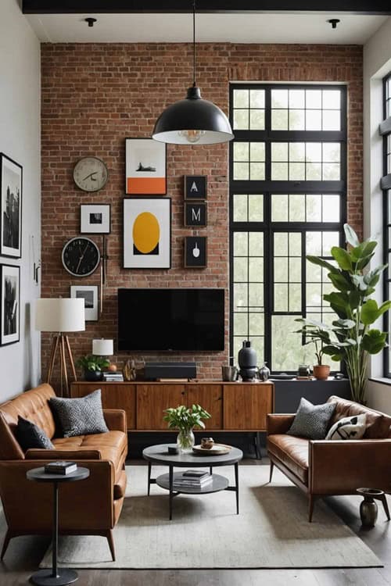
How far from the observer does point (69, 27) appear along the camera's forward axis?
8.20 metres

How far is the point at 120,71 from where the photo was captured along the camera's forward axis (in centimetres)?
865

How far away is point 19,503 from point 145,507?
147cm

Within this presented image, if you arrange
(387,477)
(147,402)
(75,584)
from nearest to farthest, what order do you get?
(75,584) → (387,477) → (147,402)

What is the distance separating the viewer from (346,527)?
5551mm

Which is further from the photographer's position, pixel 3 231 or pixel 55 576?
pixel 3 231

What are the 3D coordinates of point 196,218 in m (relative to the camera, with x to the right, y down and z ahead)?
(0.01, -0.87, 8.59)

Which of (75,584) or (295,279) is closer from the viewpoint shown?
(75,584)

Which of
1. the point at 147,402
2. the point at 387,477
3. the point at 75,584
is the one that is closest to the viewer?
the point at 75,584

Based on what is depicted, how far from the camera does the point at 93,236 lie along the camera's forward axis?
860cm

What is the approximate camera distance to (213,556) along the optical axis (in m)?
4.93

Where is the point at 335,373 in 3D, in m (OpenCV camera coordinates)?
(1.66, 0.95, 8.76)

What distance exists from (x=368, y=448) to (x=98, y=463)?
2.18m

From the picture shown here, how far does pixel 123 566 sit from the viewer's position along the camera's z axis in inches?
186

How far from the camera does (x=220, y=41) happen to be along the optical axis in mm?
8617

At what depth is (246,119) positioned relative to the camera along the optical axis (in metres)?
8.86

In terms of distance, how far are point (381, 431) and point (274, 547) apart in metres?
1.44

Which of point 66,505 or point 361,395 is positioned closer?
point 66,505

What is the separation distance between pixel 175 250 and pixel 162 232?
259 mm

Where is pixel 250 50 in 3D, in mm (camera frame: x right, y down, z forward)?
(648, -2853, 8711)

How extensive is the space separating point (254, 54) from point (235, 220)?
77.3 inches

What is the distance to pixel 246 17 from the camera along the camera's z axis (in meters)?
7.94

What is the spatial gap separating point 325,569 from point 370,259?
395cm
